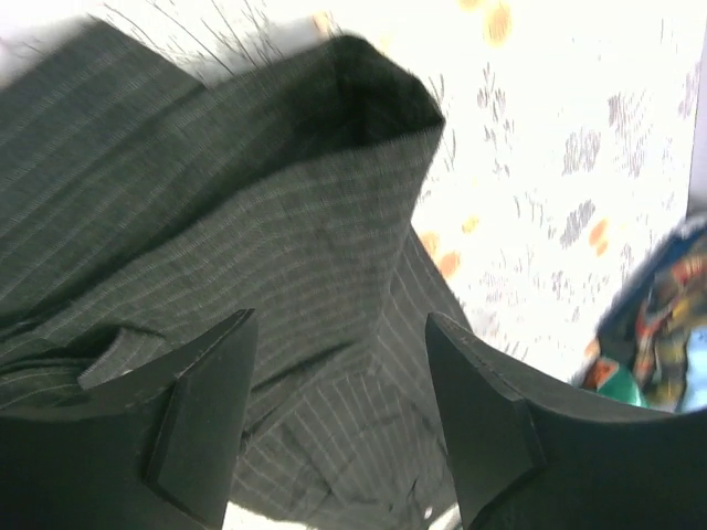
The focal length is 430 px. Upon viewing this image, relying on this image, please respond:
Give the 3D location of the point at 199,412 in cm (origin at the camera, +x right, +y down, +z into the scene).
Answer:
(-3.2, 3.1, 9.5)

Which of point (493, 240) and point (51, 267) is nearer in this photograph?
point (51, 267)

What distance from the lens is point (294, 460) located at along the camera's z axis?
333 mm

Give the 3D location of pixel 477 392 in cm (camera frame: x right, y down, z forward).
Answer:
(2.9, 2.7, 9.5)

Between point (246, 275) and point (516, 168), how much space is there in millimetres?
244

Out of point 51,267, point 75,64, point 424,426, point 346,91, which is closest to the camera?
point 75,64

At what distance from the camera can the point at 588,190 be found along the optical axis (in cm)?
43.8

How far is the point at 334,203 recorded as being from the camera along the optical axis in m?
0.216

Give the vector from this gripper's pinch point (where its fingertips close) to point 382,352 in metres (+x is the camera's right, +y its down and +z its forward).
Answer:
(0.030, 0.045, 0.177)

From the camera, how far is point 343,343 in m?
0.296

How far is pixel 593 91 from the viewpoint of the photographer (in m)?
0.364

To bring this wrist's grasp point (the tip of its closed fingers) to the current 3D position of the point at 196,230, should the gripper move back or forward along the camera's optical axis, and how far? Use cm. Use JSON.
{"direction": "forward", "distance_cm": 4.9}

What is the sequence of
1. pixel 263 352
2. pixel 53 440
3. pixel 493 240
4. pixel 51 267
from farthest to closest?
pixel 493 240
pixel 263 352
pixel 51 267
pixel 53 440

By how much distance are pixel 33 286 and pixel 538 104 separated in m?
0.346

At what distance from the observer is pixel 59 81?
0.152 m

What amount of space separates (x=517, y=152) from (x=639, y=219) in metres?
0.316

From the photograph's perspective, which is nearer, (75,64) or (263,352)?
(75,64)

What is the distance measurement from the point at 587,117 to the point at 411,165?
269 millimetres

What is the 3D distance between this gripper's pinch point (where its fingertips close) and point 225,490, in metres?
0.062

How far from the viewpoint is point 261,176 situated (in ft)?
0.708

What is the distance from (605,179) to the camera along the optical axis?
44.8 centimetres

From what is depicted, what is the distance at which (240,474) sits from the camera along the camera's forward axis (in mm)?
301

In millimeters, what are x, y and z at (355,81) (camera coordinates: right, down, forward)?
(5, -92, 212)

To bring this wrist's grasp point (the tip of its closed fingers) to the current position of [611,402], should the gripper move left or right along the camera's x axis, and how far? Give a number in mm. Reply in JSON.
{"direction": "right", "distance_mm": 48}

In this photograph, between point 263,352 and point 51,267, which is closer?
point 51,267

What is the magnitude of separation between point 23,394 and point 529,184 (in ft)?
1.242
